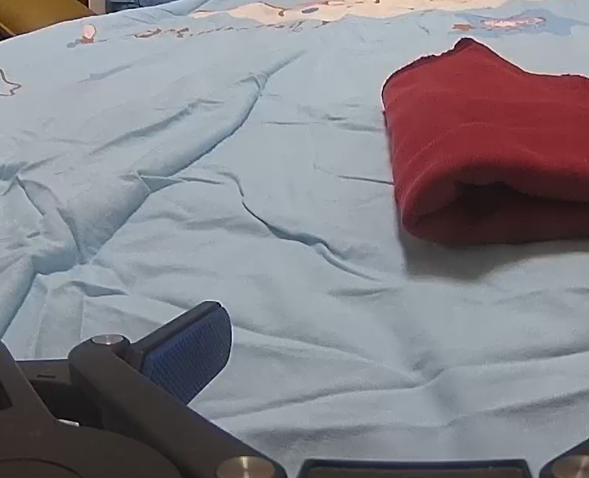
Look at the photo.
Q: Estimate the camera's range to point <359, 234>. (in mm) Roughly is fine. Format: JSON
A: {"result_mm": 313}
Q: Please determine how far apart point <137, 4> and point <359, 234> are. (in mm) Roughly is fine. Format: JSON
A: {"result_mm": 2787}
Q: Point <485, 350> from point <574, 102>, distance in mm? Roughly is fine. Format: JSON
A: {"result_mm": 265}
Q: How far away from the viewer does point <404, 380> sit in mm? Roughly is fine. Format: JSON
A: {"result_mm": 223}
